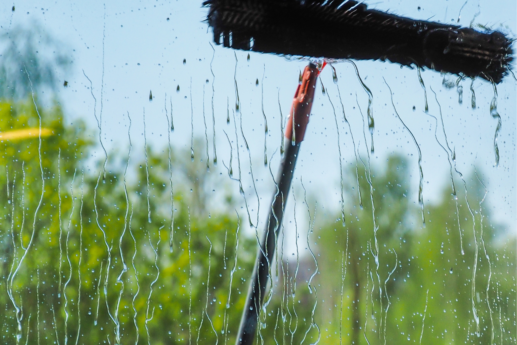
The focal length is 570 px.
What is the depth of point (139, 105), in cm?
62.5
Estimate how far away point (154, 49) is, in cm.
63.1
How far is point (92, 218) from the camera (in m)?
0.62
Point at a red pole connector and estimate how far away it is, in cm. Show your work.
Position in the image: (303, 104)
Endpoints: (291, 141), (313, 63)
Size in pixels = √((313 − 291)² + (141 − 63)²) = 81 px
Actual size ≈ 9.0 cm
Distance from the camera = focal length × actual size ÷ size in pixels = 570 × 9.0 ÷ 81 = 63.3 cm
